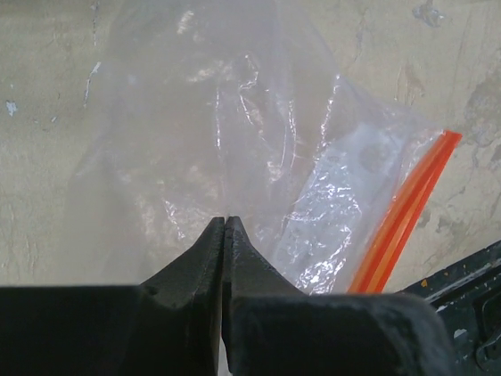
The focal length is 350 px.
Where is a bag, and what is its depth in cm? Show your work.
Location: (232, 115)
Opposite edges: (90, 100), (411, 228)
Size in pixels = sqrt((411 - 90)^2 + (228 - 100)^2) = 346 px
True size ≈ 26.6 cm
Depth = focal length * true size / size in pixels = 350 * 26.6 / 346 = 26.9 cm
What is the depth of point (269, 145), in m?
0.259
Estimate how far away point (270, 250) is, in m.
0.264
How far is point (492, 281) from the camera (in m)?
0.370
